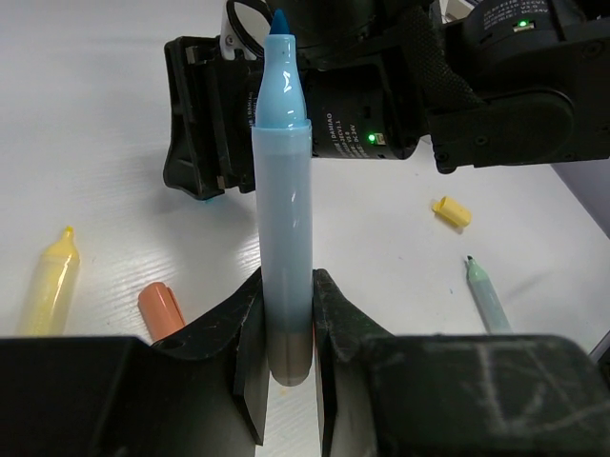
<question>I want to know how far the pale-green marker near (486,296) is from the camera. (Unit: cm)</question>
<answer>~39.3 centimeters</answer>
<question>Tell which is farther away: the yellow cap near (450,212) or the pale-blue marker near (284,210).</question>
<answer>the yellow cap</answer>
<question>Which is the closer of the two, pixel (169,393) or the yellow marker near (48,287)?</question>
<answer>pixel (169,393)</answer>
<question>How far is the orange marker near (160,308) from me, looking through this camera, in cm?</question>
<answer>~25.3 centimeters</answer>
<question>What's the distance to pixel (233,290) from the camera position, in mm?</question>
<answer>~297 millimeters</answer>
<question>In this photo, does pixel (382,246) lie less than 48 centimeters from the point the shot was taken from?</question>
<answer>yep</answer>
